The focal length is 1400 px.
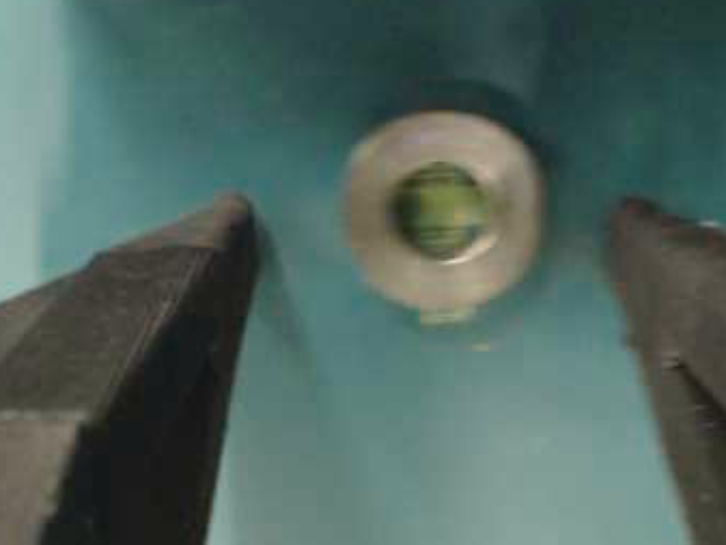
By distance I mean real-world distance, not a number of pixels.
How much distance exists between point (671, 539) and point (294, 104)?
0.237 ft

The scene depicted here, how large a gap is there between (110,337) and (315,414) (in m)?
0.069

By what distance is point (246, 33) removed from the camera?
16.4 cm

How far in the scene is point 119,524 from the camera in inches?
4.35

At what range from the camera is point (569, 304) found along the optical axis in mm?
171

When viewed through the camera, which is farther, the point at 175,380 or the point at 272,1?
the point at 272,1

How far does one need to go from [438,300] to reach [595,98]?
0.030 meters

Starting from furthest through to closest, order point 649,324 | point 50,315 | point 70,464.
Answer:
point 649,324 > point 50,315 > point 70,464

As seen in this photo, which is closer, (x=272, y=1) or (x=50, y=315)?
(x=50, y=315)

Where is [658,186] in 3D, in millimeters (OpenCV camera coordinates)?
(35, -10, 167)

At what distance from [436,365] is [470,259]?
0.049 feet

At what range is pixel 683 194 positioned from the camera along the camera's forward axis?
167 mm

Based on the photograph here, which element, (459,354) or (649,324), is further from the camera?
(459,354)

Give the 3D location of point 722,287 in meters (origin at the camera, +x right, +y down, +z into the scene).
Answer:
(0.031, 0.001, 0.122)

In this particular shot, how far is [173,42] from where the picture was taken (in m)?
0.165

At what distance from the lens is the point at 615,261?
16.7 centimetres

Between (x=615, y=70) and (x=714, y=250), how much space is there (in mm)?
41

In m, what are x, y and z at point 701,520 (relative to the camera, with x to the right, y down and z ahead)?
(0.032, 0.024, 0.135)

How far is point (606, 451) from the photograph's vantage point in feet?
0.576

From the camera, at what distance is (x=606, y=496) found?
0.581ft

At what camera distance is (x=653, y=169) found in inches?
6.55

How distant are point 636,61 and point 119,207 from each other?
0.064 meters

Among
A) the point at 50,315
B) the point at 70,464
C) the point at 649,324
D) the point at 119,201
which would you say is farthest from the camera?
the point at 119,201
